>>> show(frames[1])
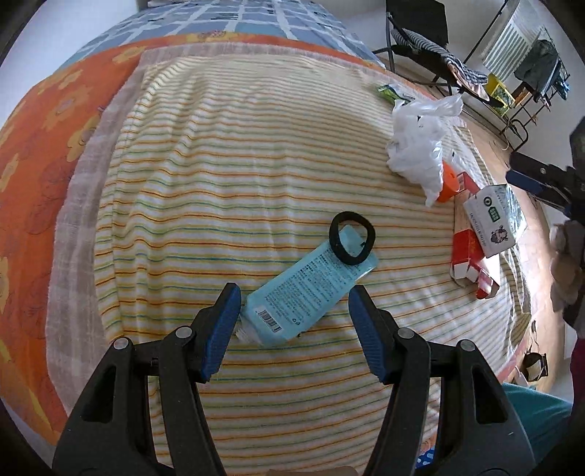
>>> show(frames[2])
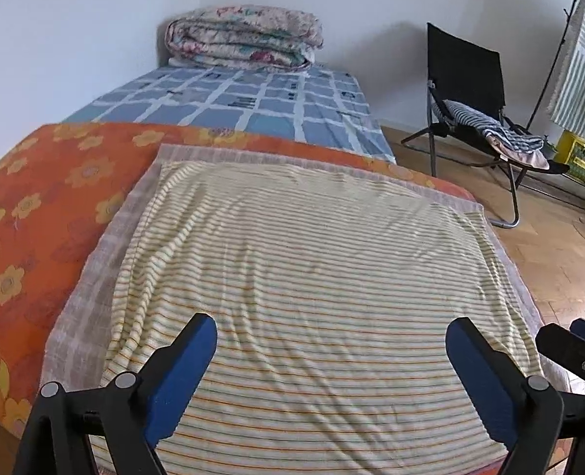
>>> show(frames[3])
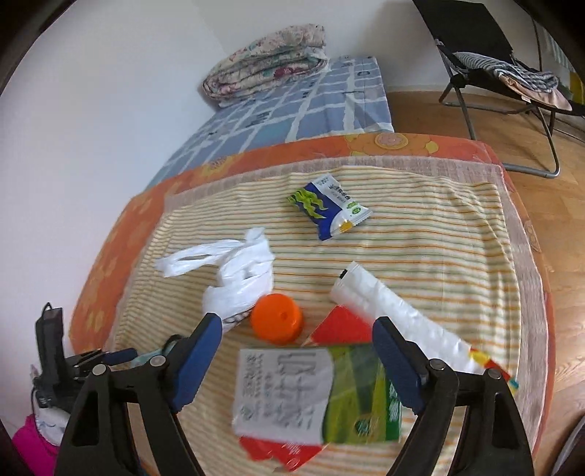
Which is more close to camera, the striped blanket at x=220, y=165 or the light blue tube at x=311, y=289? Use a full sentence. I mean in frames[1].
Of the striped blanket at x=220, y=165 and the light blue tube at x=311, y=289, the shallower in depth is the light blue tube.
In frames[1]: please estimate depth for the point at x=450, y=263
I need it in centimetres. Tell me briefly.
The depth of the point at x=450, y=263 is 18.2 cm.
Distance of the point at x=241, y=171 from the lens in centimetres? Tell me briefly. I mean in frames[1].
The point at x=241, y=171 is at a depth of 15.9 cm.
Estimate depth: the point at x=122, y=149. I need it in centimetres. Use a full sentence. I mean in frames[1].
Along the camera's viewing axis, the point at x=122, y=149 is 13.9 cm out.
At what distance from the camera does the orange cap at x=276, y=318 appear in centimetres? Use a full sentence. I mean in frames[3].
Measured from the camera, the orange cap at x=276, y=318 is 19.4 cm away.
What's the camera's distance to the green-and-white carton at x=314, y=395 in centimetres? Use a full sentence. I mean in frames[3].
From where the picture was taken, the green-and-white carton at x=314, y=395 is about 11.2 cm away.
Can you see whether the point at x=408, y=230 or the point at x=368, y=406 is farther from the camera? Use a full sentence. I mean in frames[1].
Of the point at x=408, y=230 and the point at x=368, y=406, the more remote from the camera is the point at x=408, y=230.
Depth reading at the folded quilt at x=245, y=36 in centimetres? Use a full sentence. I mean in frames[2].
The photo places the folded quilt at x=245, y=36 at a depth of 114.5 cm.
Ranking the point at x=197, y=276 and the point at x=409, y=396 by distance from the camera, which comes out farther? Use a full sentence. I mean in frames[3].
Between the point at x=197, y=276 and the point at x=409, y=396, the greater distance from the camera belongs to the point at x=197, y=276.
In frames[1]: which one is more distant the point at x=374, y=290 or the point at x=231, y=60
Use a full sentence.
Of the point at x=374, y=290 and the point at x=231, y=60, the one sitting further away is the point at x=231, y=60.
